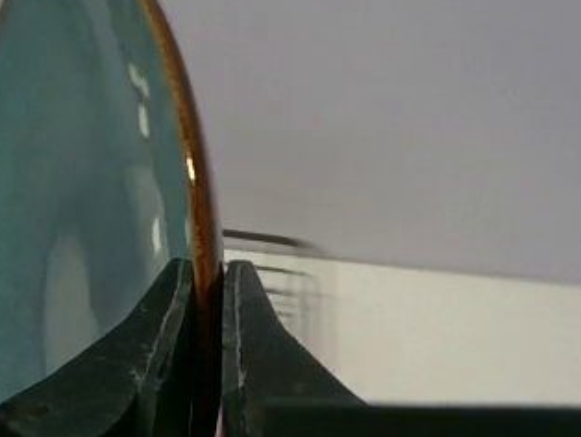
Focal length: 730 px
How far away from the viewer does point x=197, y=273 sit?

It's about 130 mm away.

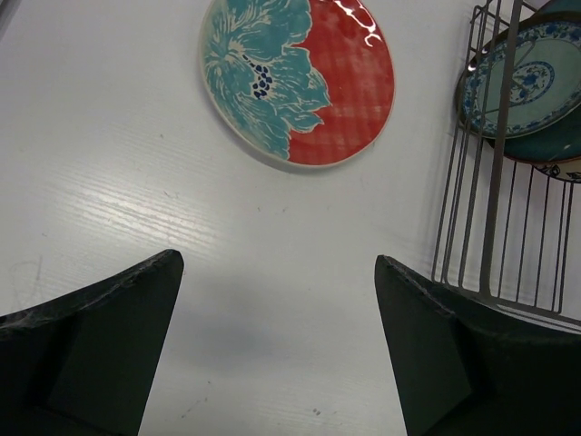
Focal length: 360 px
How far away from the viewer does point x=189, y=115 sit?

It's about 347 mm away.

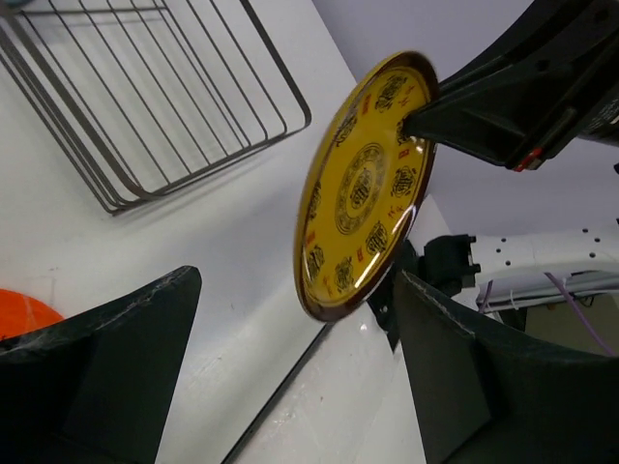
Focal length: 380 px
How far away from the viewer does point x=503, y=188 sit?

It's about 788 mm away.

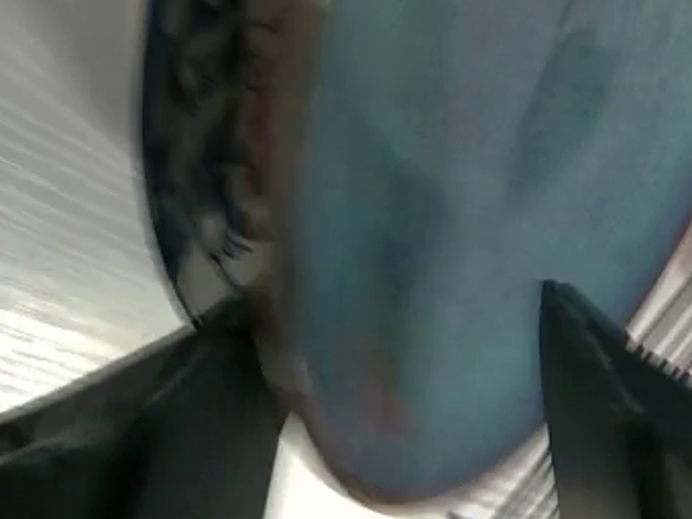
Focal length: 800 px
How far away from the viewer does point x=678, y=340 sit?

It's about 123 mm away.

